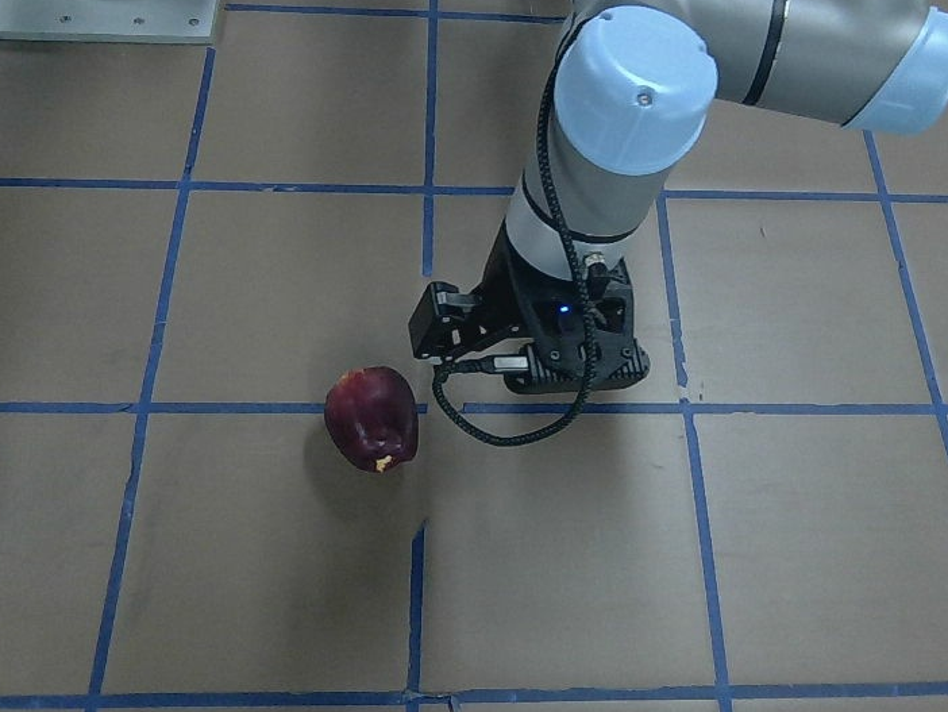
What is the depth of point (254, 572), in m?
0.775
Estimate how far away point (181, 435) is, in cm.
83.1
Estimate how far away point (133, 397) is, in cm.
84.5
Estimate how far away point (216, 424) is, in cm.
83.5
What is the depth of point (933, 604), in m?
0.787
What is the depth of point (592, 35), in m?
0.457
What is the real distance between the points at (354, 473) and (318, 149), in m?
0.357
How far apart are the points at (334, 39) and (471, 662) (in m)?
0.674
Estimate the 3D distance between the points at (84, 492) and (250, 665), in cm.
20.8
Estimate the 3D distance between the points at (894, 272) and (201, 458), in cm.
69.0
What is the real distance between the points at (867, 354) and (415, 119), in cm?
51.8
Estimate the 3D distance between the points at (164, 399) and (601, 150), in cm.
54.5
